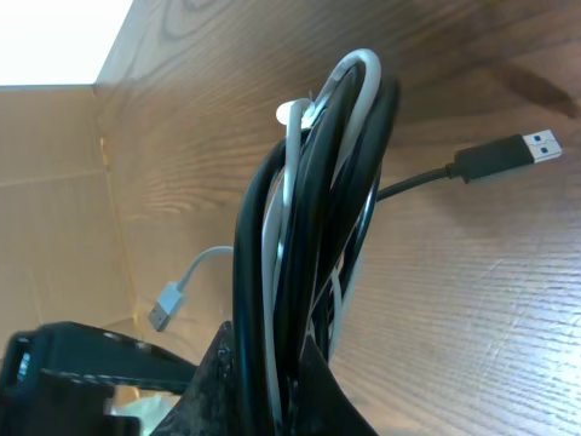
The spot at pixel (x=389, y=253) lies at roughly 29 cm from the camera.
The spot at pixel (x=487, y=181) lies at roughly 22 cm from the camera.
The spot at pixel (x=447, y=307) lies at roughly 26 cm from the camera.
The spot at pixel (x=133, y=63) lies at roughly 66 cm from the camera.
